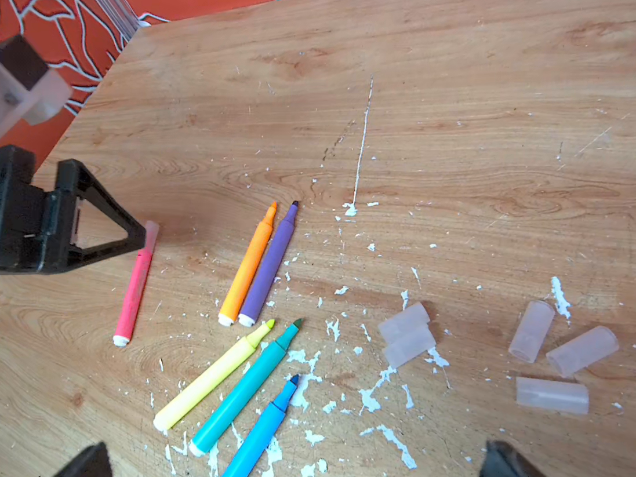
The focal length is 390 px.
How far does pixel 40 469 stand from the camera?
33.6 cm

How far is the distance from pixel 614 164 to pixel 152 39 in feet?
2.44

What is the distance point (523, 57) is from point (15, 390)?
0.61 m

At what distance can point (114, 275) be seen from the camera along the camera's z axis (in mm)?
432

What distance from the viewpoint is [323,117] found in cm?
45.1

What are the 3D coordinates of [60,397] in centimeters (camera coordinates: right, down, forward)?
(-25.6, 14.7, 37.1)

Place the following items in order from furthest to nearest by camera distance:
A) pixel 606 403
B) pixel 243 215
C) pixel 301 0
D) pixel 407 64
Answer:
pixel 301 0 → pixel 407 64 → pixel 243 215 → pixel 606 403

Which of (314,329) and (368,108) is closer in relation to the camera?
(314,329)

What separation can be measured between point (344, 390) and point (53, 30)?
2.536ft

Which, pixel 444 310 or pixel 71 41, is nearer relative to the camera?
pixel 444 310

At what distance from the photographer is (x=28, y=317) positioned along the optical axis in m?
0.45

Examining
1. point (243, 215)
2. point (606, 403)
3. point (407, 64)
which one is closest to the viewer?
point (606, 403)

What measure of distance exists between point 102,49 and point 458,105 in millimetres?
717

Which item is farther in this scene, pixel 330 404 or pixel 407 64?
pixel 407 64

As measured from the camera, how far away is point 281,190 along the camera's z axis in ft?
1.36

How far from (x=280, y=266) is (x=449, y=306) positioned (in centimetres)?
15.2

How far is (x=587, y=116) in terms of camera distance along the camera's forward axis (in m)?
0.34

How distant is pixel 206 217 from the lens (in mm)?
432

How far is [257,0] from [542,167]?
56.4cm

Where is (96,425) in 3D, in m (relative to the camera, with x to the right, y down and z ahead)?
(-0.202, 0.158, 0.341)

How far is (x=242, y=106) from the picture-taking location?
0.52 m

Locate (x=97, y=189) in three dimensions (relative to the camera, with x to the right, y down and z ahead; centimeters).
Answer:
(-16.4, -3.4, 28.0)

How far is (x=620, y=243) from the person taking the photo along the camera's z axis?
281mm
